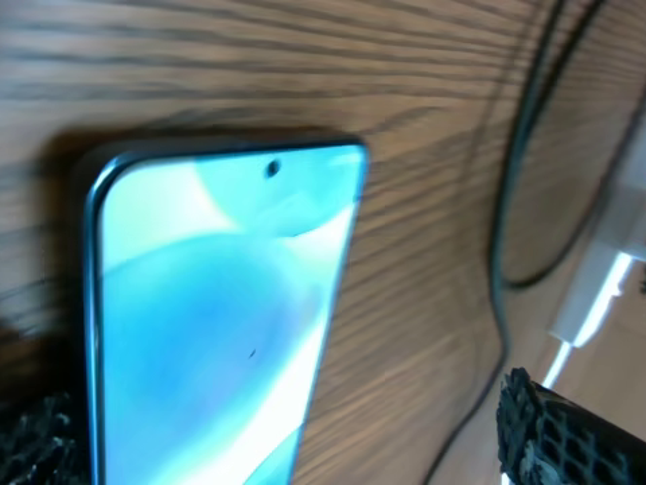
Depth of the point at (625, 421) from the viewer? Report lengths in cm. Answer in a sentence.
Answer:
In camera coordinates, the point at (625, 421) has a depth of 78.1 cm.
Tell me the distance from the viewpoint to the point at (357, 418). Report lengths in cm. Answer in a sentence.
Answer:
The point at (357, 418) lies at roughly 20.3 cm from the camera.
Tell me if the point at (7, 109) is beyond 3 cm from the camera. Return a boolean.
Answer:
true
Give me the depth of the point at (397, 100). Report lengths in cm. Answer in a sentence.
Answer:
The point at (397, 100) sits 12.7 cm from the camera.
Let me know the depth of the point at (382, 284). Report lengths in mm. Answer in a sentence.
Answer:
In this image, the depth of the point at (382, 284) is roughly 166 mm.
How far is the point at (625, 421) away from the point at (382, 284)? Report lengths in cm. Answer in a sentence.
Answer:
A straight line from the point at (625, 421) to the point at (382, 284) would be 84.6 cm long.
